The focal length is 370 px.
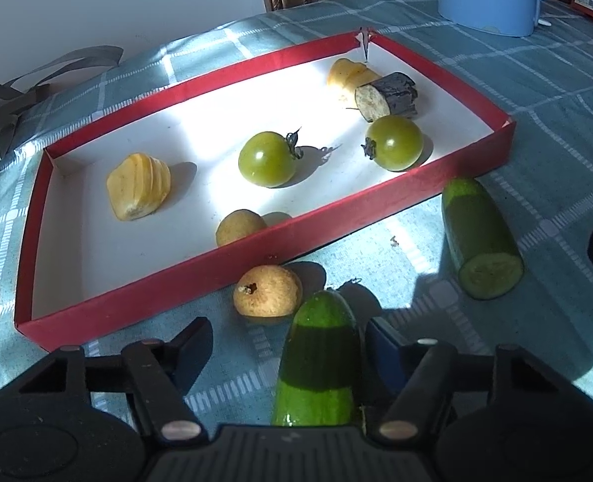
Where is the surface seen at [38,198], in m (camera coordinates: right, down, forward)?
(-0.188, -0.030, 0.221)

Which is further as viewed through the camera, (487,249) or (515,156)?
(515,156)

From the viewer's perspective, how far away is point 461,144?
232 millimetres

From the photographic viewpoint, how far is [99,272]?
0.662ft

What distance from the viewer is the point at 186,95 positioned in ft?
0.94

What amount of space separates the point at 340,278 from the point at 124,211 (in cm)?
13.8

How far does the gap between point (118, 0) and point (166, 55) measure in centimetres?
22.9

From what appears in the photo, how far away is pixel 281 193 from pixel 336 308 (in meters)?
0.10

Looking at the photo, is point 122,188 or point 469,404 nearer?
point 469,404

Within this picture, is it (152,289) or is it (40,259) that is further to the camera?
(40,259)

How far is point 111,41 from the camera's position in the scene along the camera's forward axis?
527 millimetres

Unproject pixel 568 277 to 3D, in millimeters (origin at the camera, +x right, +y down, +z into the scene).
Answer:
(151, 21, 165)

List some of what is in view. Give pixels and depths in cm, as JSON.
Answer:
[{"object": "small yellowish fruit", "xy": [240, 227], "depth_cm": 17.8}, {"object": "small brown fruit", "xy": [267, 292], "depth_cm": 15.9}, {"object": "worktop", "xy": [576, 83], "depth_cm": 29.3}, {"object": "red tray", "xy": [252, 249], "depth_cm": 17.0}]

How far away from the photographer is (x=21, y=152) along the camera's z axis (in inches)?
12.55

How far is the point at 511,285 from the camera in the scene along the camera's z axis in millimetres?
158

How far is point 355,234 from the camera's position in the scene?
201 mm

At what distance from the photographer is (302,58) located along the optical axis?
1.010 ft

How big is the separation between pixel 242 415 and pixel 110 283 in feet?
0.36
